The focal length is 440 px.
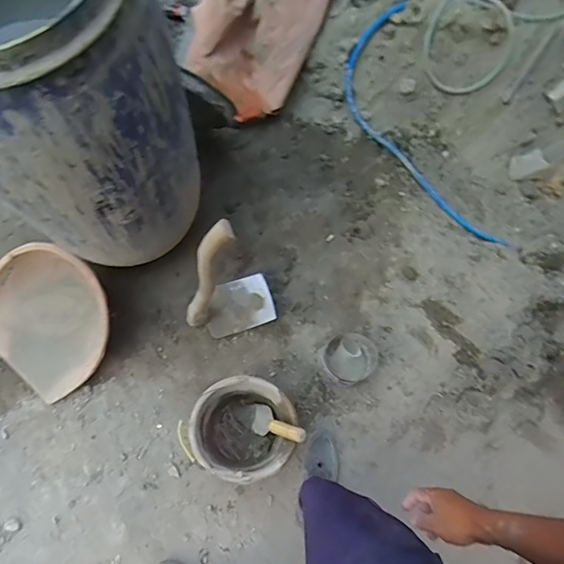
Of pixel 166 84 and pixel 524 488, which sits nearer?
pixel 166 84

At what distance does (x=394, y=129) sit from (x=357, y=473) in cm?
124.8

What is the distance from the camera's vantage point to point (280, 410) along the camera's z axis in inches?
49.79

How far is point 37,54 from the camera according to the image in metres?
0.599

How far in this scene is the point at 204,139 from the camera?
154.2 cm

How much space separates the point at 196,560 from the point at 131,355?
24.93 inches

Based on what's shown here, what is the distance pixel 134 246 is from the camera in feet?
3.868

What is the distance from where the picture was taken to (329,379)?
4.654ft

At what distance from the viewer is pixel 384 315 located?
4.963ft

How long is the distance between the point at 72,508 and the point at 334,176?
1.417 metres

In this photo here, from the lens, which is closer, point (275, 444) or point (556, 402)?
point (275, 444)

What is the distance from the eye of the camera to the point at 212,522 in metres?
1.269

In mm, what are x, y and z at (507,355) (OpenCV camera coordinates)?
(681, 225, 1379)

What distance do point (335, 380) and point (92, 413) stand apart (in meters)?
0.769

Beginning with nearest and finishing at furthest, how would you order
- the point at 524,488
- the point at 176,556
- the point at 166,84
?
the point at 166,84
the point at 176,556
the point at 524,488

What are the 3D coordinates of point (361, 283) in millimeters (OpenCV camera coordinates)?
(273, 8, 1561)

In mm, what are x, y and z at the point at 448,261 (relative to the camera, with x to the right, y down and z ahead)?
(573, -68, 1579)

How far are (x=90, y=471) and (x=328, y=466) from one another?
712mm

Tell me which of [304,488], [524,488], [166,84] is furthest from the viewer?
[524,488]

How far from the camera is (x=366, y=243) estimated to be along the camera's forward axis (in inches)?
63.14

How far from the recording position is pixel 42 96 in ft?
2.093

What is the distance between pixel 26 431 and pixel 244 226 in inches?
38.62

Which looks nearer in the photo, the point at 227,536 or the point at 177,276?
the point at 227,536
